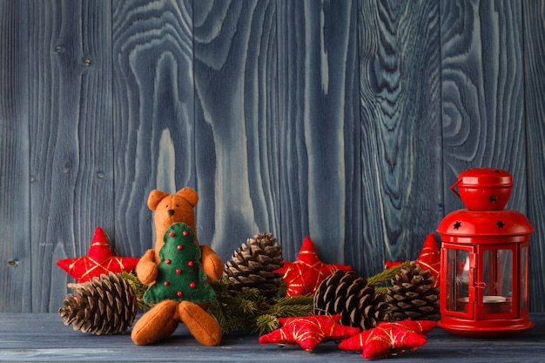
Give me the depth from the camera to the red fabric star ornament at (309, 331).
4.2 ft
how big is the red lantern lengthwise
0.7 ft
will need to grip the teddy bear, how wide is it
0.3 ft
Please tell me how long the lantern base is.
0.4 ft
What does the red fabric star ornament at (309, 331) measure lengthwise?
0.4 ft
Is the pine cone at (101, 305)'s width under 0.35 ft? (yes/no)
yes
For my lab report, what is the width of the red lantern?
0.4 ft
